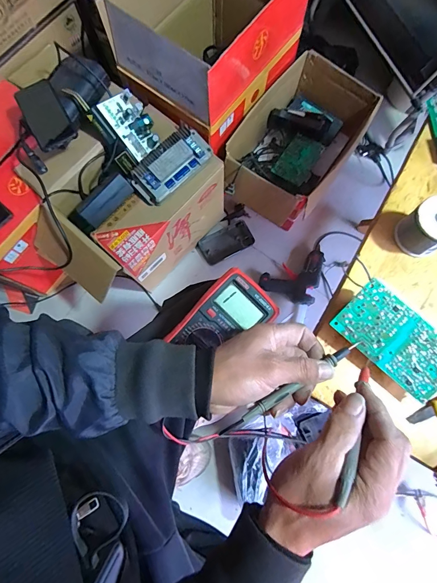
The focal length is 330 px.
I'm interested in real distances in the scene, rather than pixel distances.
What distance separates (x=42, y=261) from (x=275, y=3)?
754 millimetres

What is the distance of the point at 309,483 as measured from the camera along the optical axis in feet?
0.82

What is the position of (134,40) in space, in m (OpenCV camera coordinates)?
(-0.181, -0.542, 0.715)

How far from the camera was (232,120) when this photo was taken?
0.82 meters

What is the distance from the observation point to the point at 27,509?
0.26 m

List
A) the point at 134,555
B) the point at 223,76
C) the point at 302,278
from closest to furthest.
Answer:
the point at 134,555 → the point at 223,76 → the point at 302,278

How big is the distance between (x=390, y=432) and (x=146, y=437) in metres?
0.33

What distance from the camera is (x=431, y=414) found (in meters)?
0.35

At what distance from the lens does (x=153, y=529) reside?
1.391 feet

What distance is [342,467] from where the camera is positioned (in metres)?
0.25

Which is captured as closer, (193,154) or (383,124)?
(193,154)

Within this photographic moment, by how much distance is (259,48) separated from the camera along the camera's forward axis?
0.72 meters

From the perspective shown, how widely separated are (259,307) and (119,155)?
49.5cm

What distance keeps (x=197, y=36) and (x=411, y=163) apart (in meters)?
0.86

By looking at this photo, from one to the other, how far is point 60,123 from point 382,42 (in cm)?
89.0

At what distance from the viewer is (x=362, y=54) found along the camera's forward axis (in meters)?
1.08

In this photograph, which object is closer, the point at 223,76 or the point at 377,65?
the point at 223,76

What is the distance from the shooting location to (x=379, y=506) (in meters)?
0.24

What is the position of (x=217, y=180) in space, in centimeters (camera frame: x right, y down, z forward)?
(-0.3, -24.9, 74.5)

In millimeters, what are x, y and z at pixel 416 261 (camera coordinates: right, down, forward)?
(236, -36, 395)

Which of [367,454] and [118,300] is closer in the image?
[367,454]

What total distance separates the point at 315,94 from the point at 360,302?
855 mm

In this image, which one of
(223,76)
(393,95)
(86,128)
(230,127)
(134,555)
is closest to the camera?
(134,555)
